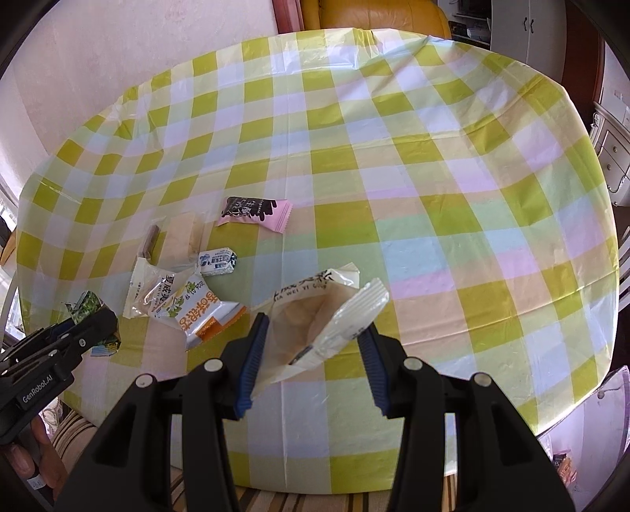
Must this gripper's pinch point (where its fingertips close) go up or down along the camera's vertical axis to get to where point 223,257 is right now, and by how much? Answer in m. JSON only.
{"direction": "up", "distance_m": 0.038}

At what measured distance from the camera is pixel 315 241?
8.71 inches

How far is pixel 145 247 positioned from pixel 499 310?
0.368m

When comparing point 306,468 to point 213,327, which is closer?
point 306,468

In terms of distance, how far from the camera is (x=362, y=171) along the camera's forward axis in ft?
0.886

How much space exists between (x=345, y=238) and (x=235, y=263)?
104mm

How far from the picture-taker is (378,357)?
0.273 feet

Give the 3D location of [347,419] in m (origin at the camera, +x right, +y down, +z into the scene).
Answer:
(0.022, 0.107, 0.136)

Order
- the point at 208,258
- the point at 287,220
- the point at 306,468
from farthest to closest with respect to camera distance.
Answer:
the point at 287,220, the point at 208,258, the point at 306,468

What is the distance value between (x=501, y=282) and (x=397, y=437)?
0.516ft

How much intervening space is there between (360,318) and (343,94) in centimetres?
40.0

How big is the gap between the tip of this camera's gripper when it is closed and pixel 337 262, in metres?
0.085

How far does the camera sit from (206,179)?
0.312 m

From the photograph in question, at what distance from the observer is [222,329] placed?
6.78 inches

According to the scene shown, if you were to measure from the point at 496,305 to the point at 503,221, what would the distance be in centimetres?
10.4

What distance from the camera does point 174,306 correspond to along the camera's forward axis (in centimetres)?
16.3

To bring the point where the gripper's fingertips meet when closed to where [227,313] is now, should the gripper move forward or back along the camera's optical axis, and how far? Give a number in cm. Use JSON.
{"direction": "forward", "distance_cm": 4.8}

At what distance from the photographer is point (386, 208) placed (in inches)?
9.19

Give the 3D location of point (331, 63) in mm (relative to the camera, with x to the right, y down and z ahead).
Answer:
(34, -383, 359)

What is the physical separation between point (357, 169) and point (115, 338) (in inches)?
11.67

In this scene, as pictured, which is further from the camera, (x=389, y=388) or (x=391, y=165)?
(x=391, y=165)

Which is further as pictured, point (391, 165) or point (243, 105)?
point (243, 105)

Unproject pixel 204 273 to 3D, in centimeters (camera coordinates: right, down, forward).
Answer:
(-10.1, 1.3, 20.9)

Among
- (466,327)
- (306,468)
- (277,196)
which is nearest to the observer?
(306,468)

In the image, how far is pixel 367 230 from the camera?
22.1 centimetres

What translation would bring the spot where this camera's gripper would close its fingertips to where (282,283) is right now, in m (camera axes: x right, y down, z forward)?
(-0.027, -0.017, 0.072)

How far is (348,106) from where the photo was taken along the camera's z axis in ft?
1.105
